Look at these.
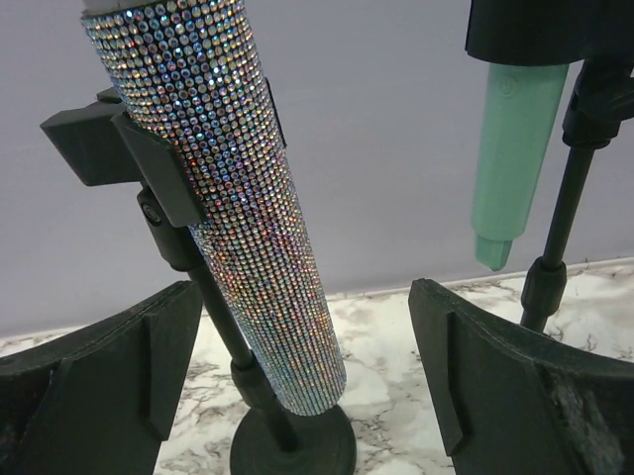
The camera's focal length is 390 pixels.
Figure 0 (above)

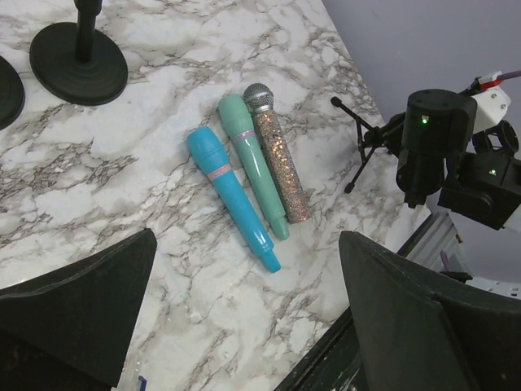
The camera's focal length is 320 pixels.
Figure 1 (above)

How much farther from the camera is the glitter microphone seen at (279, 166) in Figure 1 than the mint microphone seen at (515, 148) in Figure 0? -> 31.3 cm
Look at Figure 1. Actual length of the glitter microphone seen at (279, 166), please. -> Roughly 23.0 cm
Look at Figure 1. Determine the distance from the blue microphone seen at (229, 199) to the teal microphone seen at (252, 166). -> Roughly 6.8 cm
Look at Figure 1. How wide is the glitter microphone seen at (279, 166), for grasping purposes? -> Roughly 4.0 cm
